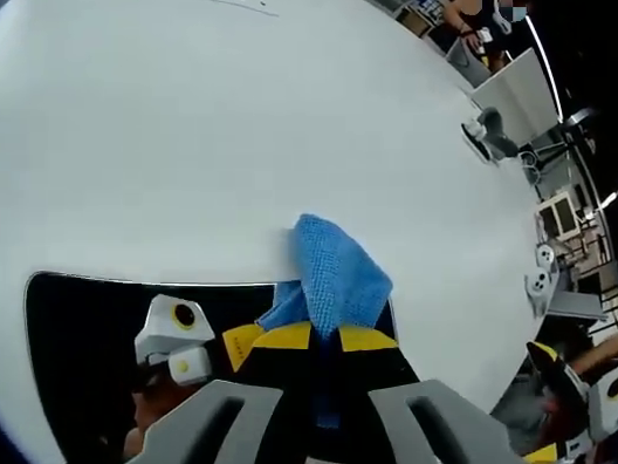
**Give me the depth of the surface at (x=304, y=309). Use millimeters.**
126 mm

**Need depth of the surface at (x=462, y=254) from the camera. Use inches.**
10.0 in

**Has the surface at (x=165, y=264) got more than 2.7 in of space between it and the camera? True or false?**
True

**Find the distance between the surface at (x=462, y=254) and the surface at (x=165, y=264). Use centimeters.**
29.4 cm

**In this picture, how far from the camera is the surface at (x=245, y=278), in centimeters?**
13.3 cm

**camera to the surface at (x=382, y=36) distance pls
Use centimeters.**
44.5 cm

